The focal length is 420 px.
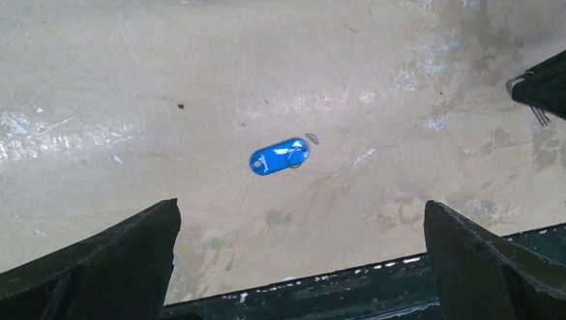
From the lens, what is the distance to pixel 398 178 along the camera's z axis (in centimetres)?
37.1

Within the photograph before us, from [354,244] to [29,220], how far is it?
0.265 metres

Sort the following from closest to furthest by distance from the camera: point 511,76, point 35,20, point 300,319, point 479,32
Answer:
point 35,20 < point 479,32 < point 511,76 < point 300,319

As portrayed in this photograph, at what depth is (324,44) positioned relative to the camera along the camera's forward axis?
30.8 cm

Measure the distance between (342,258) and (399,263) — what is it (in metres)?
0.061

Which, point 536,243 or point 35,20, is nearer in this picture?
point 35,20

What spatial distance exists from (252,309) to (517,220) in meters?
0.288

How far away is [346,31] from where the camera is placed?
307 millimetres

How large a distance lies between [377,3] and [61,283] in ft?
0.928

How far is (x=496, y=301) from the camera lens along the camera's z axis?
85mm

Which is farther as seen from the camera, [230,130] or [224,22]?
[230,130]

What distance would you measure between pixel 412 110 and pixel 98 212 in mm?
263

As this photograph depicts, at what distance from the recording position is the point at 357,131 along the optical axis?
34.4 cm

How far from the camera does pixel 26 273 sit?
0.089 m

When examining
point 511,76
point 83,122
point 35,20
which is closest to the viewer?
point 35,20

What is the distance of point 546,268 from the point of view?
0.280 ft

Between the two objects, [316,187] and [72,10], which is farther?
[316,187]

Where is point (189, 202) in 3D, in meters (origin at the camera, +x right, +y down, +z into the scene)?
(-0.074, 0.034, 0.343)

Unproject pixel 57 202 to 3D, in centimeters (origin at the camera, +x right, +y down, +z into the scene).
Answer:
(-16.5, 3.1, 32.4)

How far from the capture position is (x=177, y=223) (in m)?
0.150

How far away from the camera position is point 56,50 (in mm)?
280

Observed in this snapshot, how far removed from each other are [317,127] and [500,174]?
0.200m

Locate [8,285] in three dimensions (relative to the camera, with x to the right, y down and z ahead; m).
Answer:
(-0.049, 0.022, 0.080)
